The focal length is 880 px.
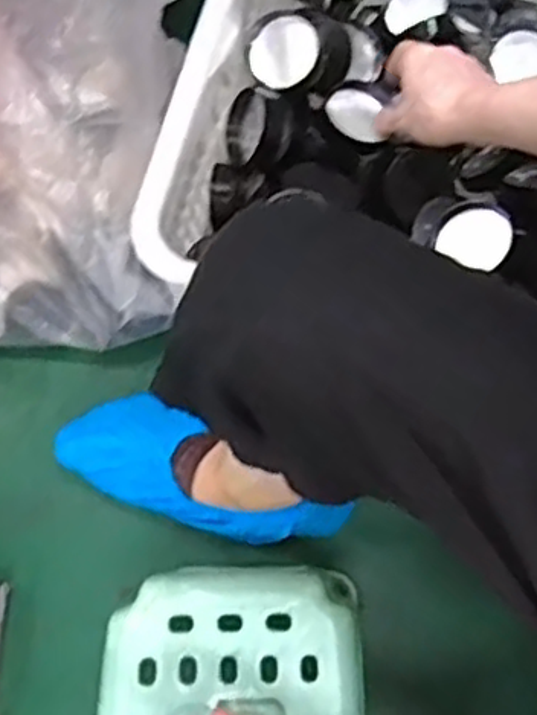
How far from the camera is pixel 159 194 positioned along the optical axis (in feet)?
2.038

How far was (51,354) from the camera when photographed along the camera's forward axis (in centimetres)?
91.7

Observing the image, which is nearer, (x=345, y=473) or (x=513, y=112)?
(x=345, y=473)

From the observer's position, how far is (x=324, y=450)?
1.482ft

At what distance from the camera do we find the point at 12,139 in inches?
28.76

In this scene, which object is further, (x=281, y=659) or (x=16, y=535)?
(x=16, y=535)

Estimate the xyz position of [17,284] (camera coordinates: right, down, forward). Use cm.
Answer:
(-23.2, -7.0, 84.2)

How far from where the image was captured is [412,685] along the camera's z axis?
0.768 metres

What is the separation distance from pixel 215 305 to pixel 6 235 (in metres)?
0.491

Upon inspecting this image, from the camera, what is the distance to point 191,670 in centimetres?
67.4

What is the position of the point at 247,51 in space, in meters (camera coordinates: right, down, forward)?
(-0.017, -0.252, 0.710)

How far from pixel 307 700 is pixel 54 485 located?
0.363 metres

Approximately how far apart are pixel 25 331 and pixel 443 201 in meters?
0.423

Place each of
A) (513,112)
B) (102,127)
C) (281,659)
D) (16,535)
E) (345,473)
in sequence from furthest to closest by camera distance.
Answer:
(16,535), (102,127), (281,659), (513,112), (345,473)

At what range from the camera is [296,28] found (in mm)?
698

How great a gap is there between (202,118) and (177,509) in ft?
1.152

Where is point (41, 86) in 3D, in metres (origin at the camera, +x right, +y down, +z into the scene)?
(-0.184, -0.221, 0.718)

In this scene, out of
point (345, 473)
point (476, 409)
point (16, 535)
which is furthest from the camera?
point (16, 535)

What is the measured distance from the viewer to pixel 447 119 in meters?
0.605

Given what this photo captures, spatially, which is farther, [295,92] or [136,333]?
[136,333]

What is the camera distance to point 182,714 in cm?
65.8

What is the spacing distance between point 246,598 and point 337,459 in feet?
0.872

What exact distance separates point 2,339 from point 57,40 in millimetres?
301
